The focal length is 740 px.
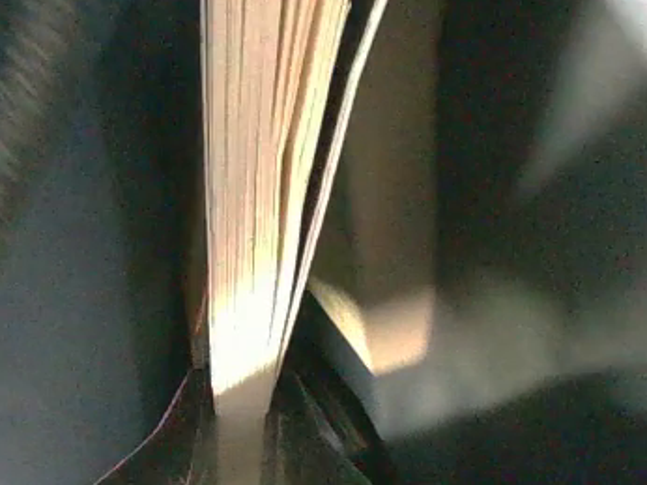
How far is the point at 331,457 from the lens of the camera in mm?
95

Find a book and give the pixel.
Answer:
(262, 103)

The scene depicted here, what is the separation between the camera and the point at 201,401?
0.12 metres

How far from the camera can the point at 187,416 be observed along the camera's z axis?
0.11 metres

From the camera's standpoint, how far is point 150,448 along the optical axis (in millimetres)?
99
